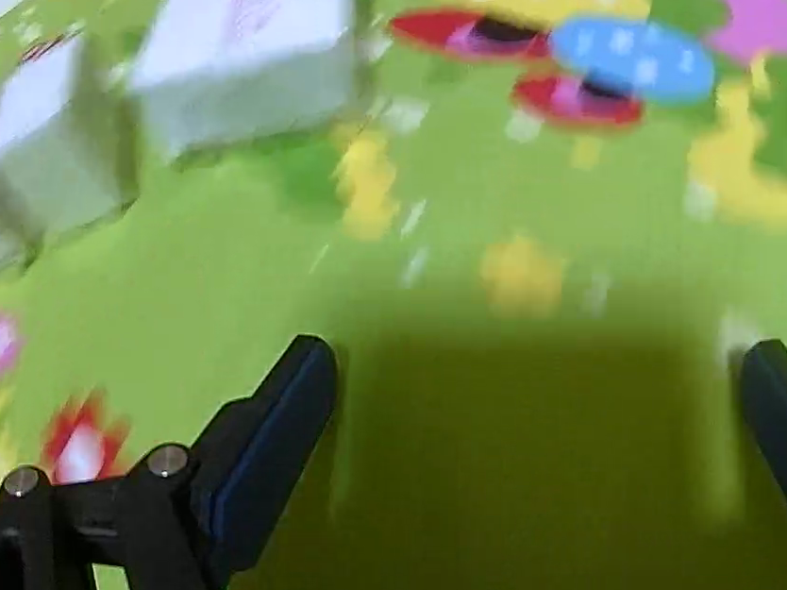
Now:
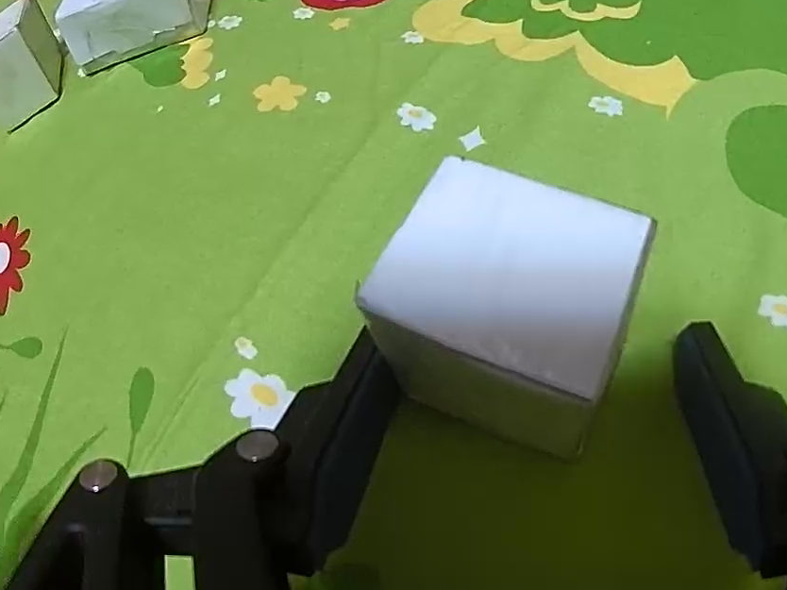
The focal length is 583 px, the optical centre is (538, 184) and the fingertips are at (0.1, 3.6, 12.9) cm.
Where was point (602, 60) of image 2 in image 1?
out of view
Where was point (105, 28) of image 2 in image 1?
[215, 105]
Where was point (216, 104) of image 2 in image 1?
[420, 274]
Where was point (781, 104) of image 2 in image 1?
out of view
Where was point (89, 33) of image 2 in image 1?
[188, 109]
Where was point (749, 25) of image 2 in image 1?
out of view
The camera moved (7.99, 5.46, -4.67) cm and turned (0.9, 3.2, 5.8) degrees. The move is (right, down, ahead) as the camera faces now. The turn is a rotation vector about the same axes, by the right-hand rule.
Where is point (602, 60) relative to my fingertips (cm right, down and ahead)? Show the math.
In image 1: out of view, so can't triangulate
Estimated depth ≈ 18.9 cm
Right of the camera = (x − centre x) × depth ÷ focal length = (602 − 538) × 18.9 ÷ 583 = 2.1 cm
Down from the camera = (y − centre y) × depth ÷ focal length = (60 − 184) × 18.9 ÷ 583 = -4.0 cm
Offset = (right, down, depth) − fingertips = (2.1, -4.0, 18.9) − (0.1, 3.6, 12.9) = (2.0, -7.6, 6.0) cm
Between the fingers? no
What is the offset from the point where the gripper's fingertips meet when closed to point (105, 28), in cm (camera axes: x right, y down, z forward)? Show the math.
In image 1: (215, 105)
Lens distortion: too large to triangulate
Estimated depth ≈ 18.6 cm
Right of the camera ≈ -18.0 cm
Down from the camera ≈ -6.5 cm
Offset = (right, down, depth) − fingertips = (-18.0, -6.5, 18.6) − (0.1, 3.6, 12.9) = (-18.1, -10.1, 5.7) cm
Between the fingers? no
